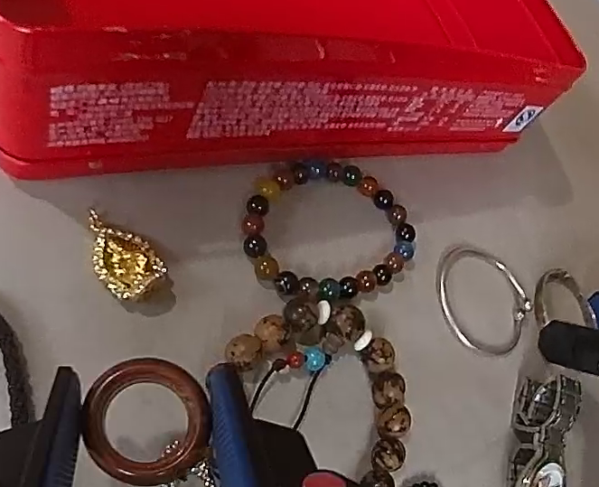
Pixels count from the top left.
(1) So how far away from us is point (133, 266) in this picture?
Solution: 16.2 centimetres
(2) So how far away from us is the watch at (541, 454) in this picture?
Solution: 19.1 centimetres
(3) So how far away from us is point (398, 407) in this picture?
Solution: 17.6 centimetres
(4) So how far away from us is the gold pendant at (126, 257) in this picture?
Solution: 16.2 centimetres
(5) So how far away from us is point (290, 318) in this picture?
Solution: 17.4 centimetres
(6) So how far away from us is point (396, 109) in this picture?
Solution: 19.9 centimetres
